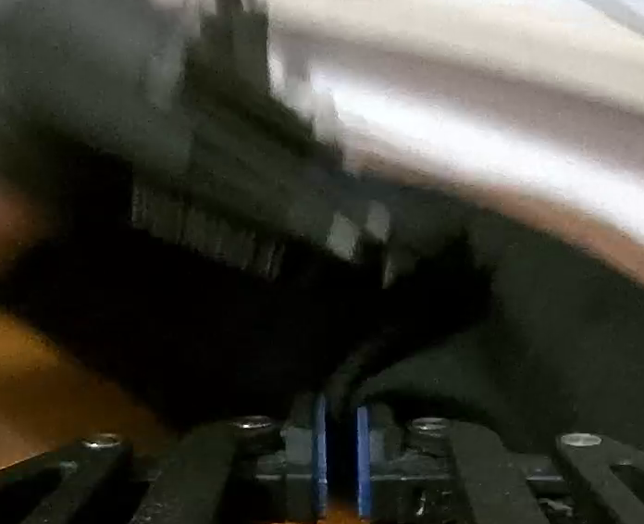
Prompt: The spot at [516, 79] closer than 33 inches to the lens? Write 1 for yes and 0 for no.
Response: 1

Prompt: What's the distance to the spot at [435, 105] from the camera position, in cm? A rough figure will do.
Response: 48 centimeters

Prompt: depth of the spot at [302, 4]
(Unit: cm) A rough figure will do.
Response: 50 centimeters

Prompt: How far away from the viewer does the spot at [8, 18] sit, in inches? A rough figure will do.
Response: 5 inches

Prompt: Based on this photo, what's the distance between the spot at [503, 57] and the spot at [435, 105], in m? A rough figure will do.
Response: 0.11 meters

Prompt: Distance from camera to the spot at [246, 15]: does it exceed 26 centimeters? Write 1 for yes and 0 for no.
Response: 1

